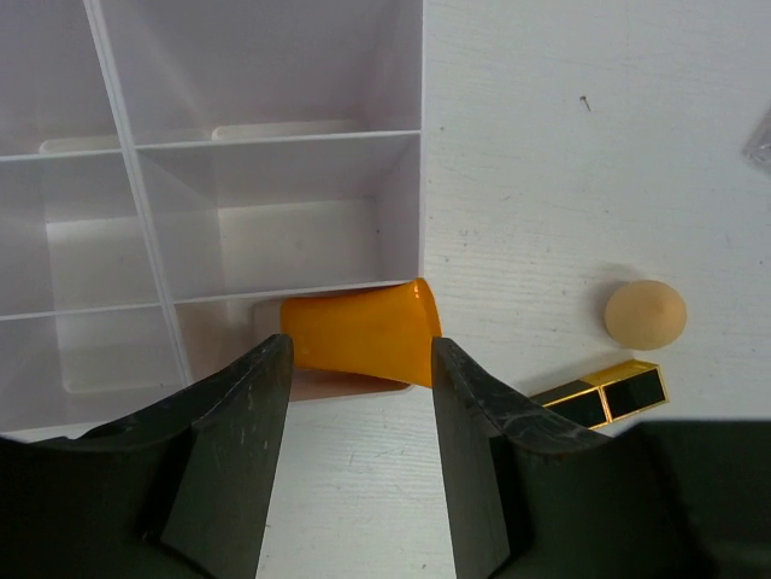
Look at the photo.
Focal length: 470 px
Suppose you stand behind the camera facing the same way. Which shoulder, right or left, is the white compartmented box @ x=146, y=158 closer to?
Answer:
left
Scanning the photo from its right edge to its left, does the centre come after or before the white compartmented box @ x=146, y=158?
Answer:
before
